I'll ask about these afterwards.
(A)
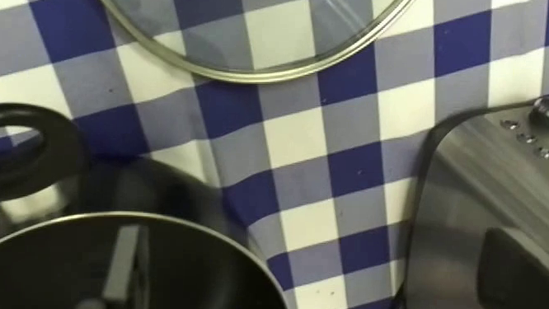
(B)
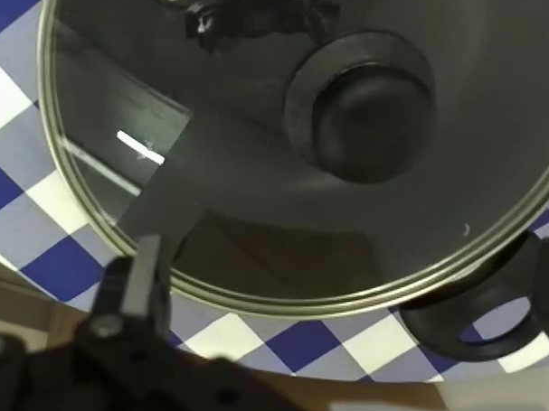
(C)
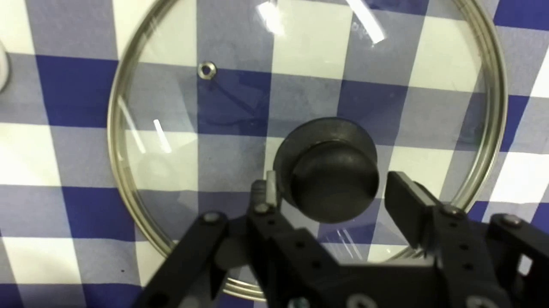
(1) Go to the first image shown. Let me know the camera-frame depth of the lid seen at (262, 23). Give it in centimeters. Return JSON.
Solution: {"estimate_cm": 40.1}
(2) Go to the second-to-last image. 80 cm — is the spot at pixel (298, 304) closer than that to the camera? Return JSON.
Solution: {"estimate": true}
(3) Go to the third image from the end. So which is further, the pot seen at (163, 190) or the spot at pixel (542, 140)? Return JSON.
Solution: {"estimate": "spot at pixel (542, 140)"}
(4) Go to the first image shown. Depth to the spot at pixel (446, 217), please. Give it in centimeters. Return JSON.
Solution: {"estimate_cm": 45.2}
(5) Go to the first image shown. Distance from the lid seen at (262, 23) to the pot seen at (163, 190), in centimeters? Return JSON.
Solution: {"estimate_cm": 13.0}
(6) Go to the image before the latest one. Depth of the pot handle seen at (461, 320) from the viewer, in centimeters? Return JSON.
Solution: {"estimate_cm": 35.9}
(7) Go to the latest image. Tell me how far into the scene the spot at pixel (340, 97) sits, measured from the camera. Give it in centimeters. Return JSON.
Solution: {"estimate_cm": 19.6}
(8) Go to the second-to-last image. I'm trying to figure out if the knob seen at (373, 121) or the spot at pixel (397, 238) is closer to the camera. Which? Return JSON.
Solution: {"estimate": "knob seen at (373, 121)"}
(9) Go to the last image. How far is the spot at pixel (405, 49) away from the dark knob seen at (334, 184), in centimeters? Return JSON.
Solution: {"estimate_cm": 9.7}
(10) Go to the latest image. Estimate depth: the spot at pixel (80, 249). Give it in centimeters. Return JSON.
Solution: {"estimate_cm": 21.8}
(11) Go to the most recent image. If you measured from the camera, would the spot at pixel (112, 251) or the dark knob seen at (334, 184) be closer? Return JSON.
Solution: {"estimate": "dark knob seen at (334, 184)"}
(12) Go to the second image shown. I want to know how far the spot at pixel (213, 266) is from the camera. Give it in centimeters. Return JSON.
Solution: {"estimate_cm": 34.2}
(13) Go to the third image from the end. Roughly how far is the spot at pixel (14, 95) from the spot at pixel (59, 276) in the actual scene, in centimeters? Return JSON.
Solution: {"estimate_cm": 13.2}
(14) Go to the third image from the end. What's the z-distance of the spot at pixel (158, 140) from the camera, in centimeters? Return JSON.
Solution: {"estimate_cm": 41.7}
